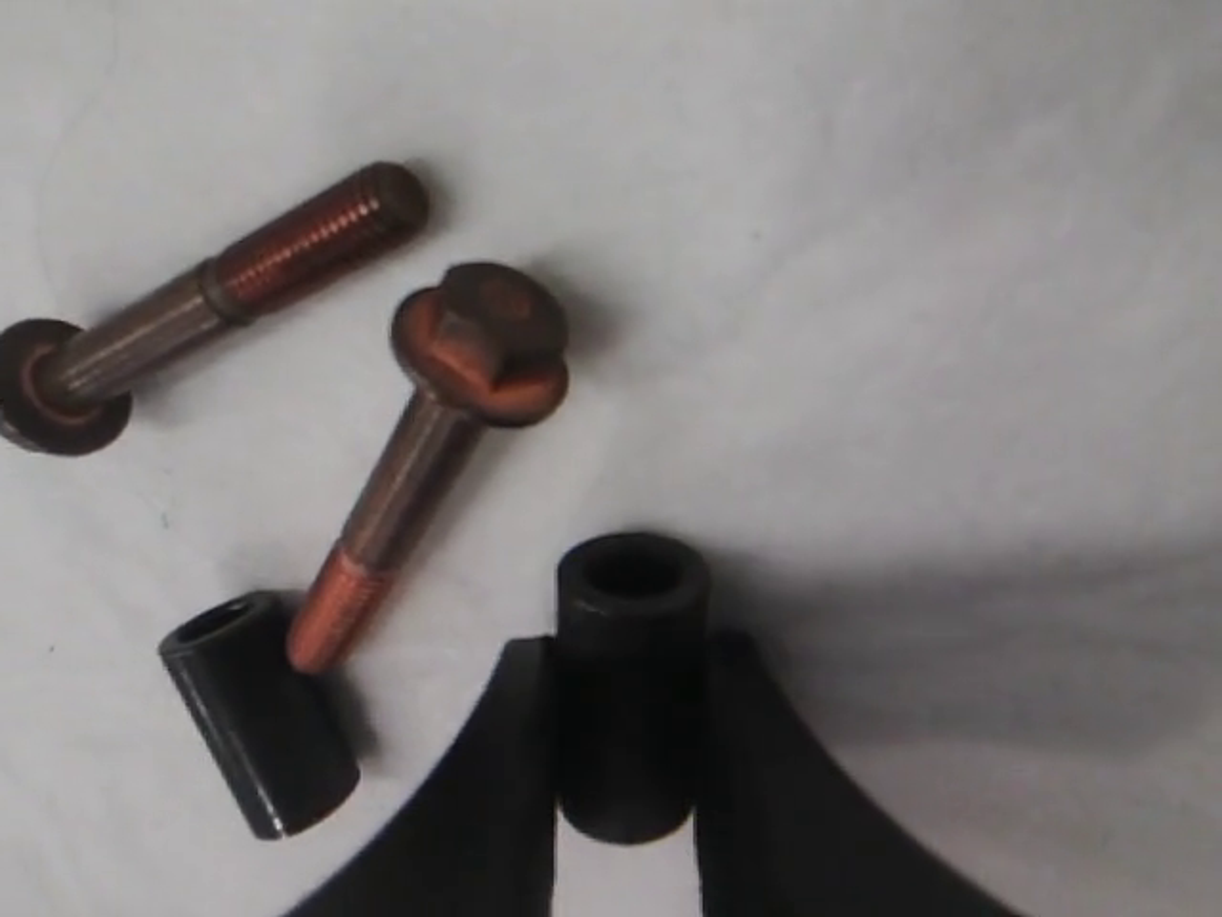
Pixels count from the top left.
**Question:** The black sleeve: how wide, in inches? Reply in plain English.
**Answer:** A grasp on the black sleeve requires a jaw opening of about 0.6 in.

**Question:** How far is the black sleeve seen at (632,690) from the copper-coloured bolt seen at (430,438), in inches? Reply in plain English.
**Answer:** The distance separating the black sleeve and the copper-coloured bolt is roughly 1.4 in.

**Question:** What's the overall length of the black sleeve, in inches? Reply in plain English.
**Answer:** The object referred to as the black sleeve is roughly 1.4 in long.

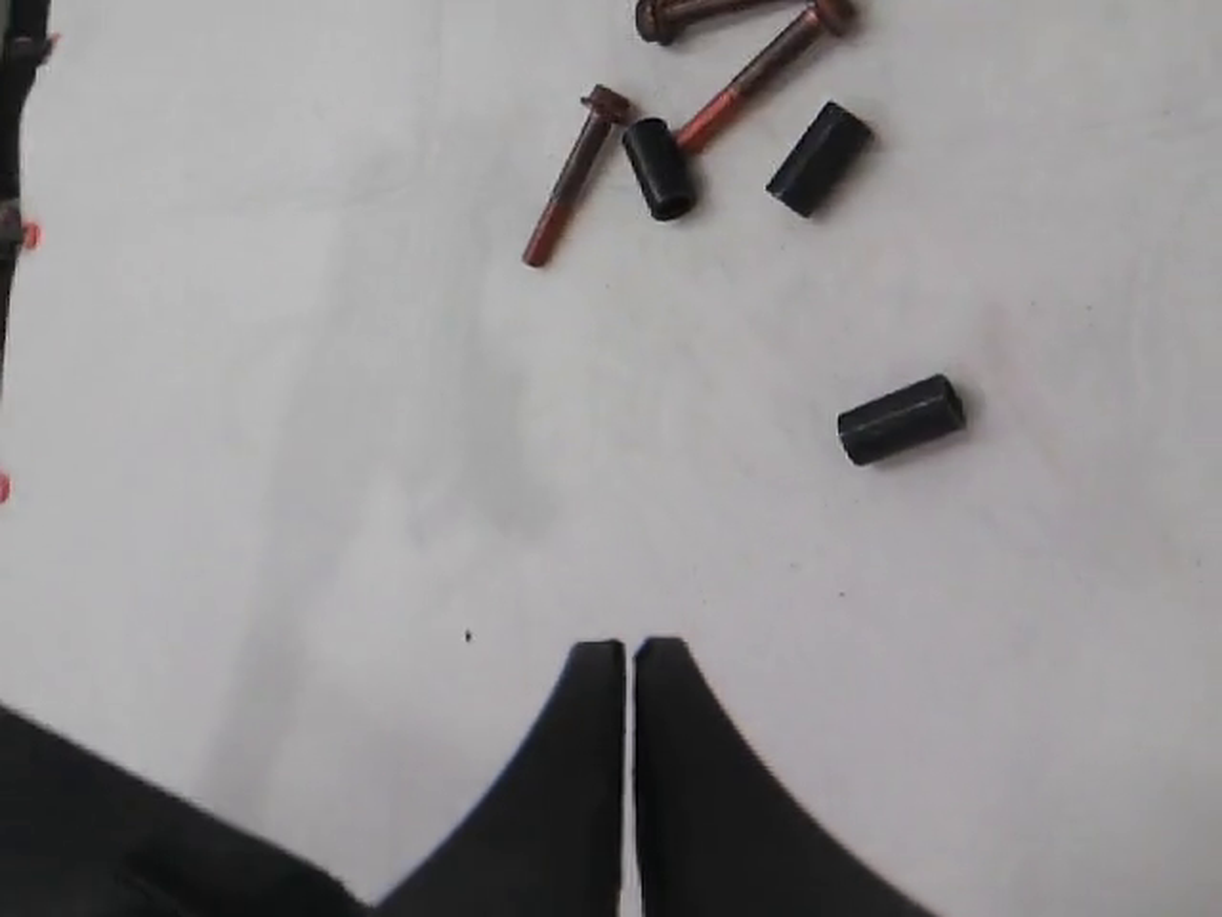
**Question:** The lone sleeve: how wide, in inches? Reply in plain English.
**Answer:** A grasp on the lone sleeve requires a jaw opening of about 0.7 in.

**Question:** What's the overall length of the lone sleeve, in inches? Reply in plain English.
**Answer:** The object referred to as the lone sleeve is roughly 1.4 in long.

